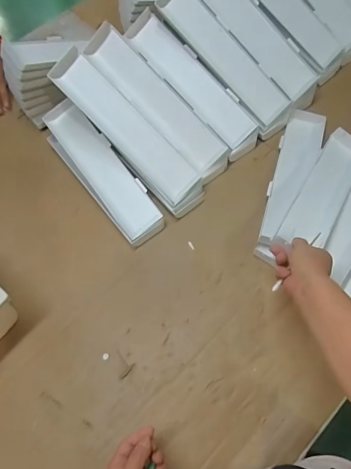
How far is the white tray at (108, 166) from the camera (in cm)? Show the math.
Edges: (51, 110), (154, 235)
True span ≈ 32.6 cm
Apparent span = √((154 - 51)² + (235 - 110)²) = 162 px
Focal length ≈ 360 px
Distance = focal length · true span / apparent span = 360 · 32.6 / 162 = 72.4 cm
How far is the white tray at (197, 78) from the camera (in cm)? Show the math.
Edges: (137, 18), (249, 150)
True span ≈ 36.0 cm
Apparent span = √((249 - 137)² + (150 - 18)²) = 173 px
Distance = focal length · true span / apparent span = 360 · 36.0 / 173 = 74.9 cm
